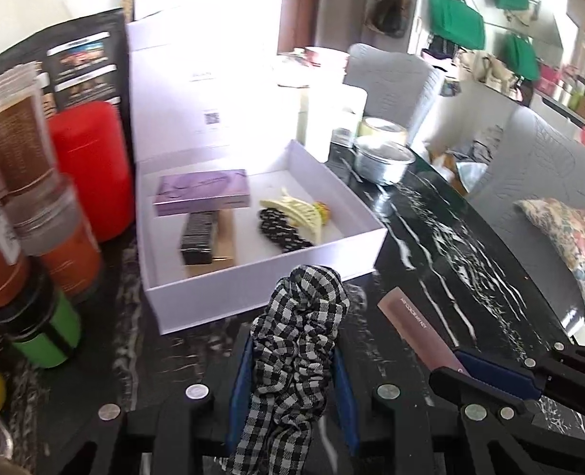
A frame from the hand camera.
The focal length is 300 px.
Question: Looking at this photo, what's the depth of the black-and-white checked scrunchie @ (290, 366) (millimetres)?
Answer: I'd estimate 100 millimetres.

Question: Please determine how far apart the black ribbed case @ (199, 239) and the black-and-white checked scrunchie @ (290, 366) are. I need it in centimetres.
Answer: The distance is about 16.1 centimetres.

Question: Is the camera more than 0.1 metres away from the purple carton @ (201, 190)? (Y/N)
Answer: Y.

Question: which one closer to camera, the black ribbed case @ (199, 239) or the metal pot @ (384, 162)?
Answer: Looks like the black ribbed case.

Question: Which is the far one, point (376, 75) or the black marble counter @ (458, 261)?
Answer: The more distant is point (376, 75).

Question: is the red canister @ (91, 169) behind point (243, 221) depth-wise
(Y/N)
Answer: N.

